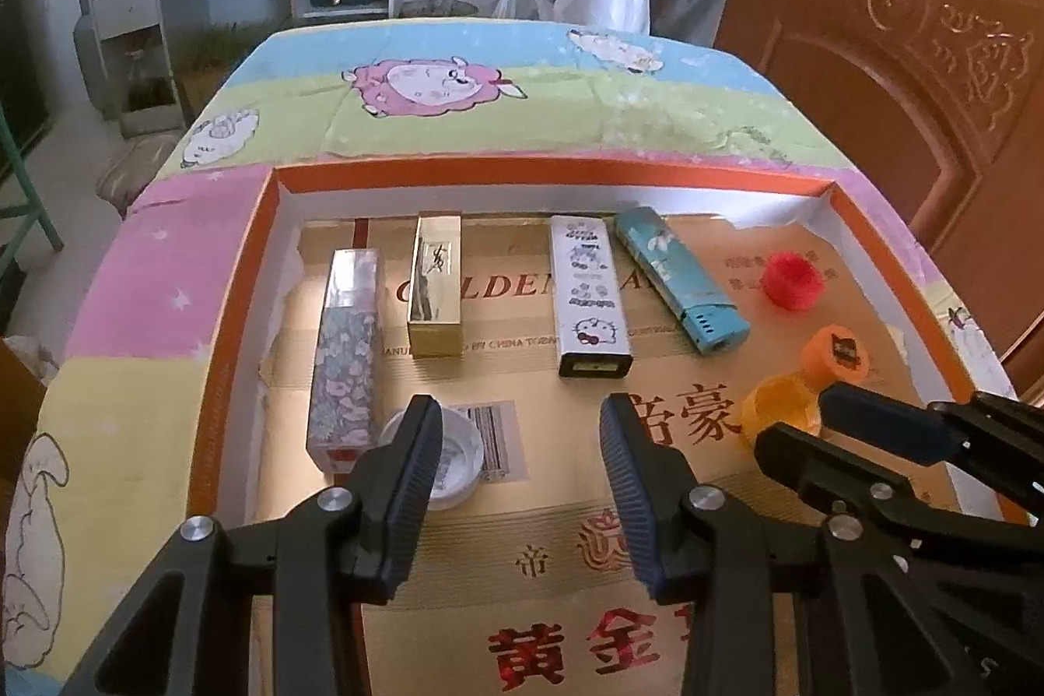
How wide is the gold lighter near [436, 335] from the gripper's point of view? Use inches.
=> ~0.7 in
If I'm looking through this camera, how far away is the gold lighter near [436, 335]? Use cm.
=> ~15.7 cm
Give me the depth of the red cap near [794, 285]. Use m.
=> ~0.195 m
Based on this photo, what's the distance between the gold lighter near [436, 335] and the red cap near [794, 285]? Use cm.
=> ~15.9 cm
